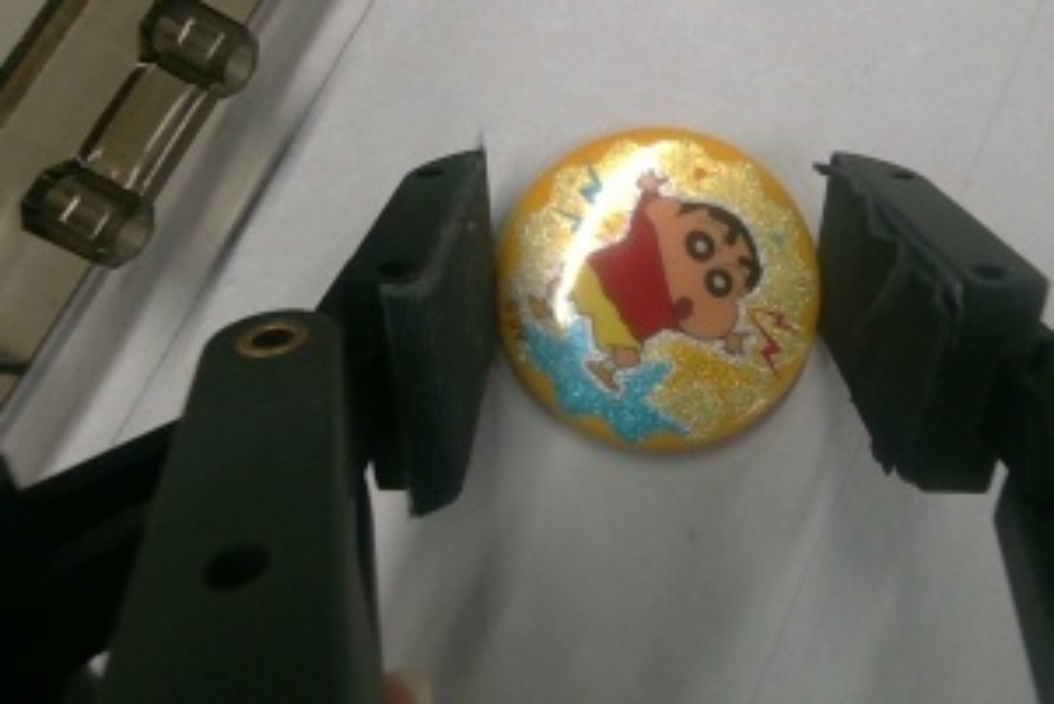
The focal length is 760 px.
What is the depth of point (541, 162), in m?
0.107
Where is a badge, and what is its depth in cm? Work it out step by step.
Position in the image: (660, 288)
Edge pixels: (658, 131), (658, 450)
Size in pixels = 450 − 131 = 319 px
Actual size ≈ 4.3 cm
Distance = focal length × actual size ÷ size in pixels = 760 × 4.3 ÷ 319 = 10.2 cm
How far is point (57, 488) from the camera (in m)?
0.062
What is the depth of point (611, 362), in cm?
9.7
